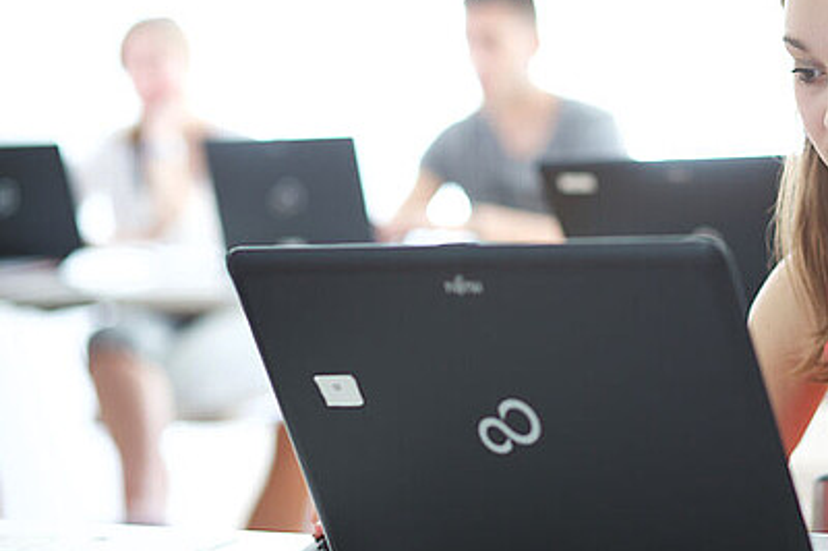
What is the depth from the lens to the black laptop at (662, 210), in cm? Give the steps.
Opposite edges: (544, 193), (778, 193)
Real size across the view ~ 20.3 cm
Apparent size = 778 - 544 = 234 px
Focal length ~ 2790 px
Distance = focal length * real size / apparent size = 2790 * 20.3 / 234 = 242.0 cm
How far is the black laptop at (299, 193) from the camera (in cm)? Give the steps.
Opposite edges: (214, 195), (363, 188)
Real size across the view ~ 19.6 cm
Apparent size = sqrt((363 - 214)**2 + (195 - 188)**2) = 149 px
Distance = focal length * real size / apparent size = 2790 * 19.6 / 149 = 367.0 cm
